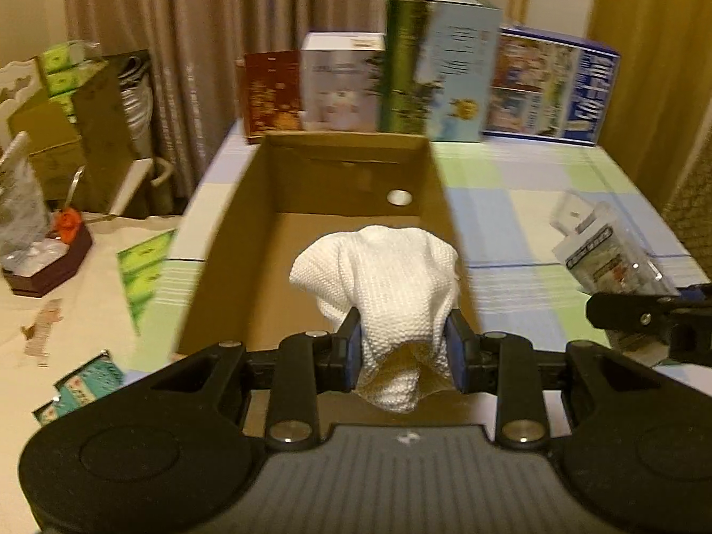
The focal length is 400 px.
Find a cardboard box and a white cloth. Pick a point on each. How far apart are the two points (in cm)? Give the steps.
Cardboard box: pixel (552, 82), depth ~ 74.7 cm
White cloth: pixel (398, 276), depth ~ 14.4 cm
Difference across the image ~ 42.7 cm
Depth difference = 74.7 - 14.4 = 60.3 cm
Straight-line distance = sqrt(difference across the image**2 + depth difference**2) = sqrt(42.7**2 + 60.3**2) = 73.9 cm
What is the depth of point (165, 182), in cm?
148.9
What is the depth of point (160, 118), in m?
1.466
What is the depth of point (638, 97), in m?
0.888
